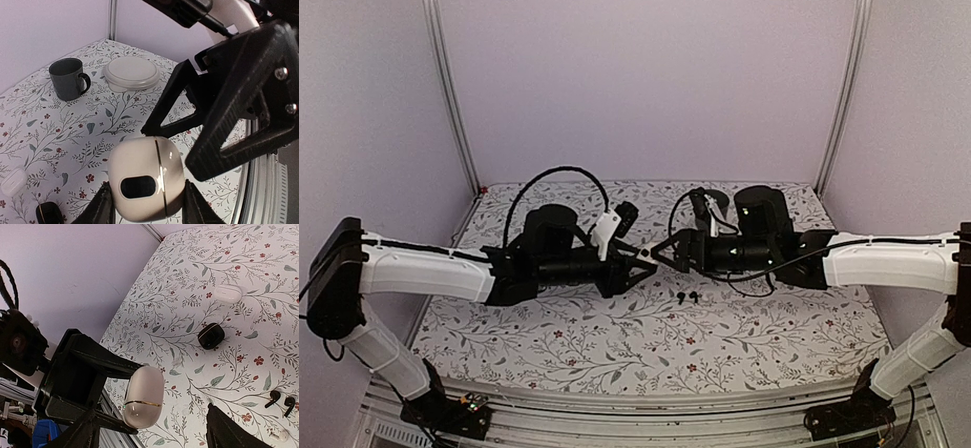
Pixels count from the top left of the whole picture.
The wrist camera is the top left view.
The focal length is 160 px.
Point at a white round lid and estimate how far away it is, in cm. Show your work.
Position in the image: (130, 74)
Endpoints: (104, 76), (159, 70)
Apparent span = √((159 - 104)² + (76 - 70)²) = 55 px
Actual span ≈ 17.5 cm
Distance = focal length × actual span / apparent span = 160 × 17.5 / 55 = 50.9 cm
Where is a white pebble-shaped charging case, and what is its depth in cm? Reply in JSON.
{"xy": [145, 184], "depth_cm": 7.7}
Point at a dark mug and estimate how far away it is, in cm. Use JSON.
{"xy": [68, 78], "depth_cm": 33.7}
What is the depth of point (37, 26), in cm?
39.6
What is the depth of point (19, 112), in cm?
33.5
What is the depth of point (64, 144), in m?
0.30
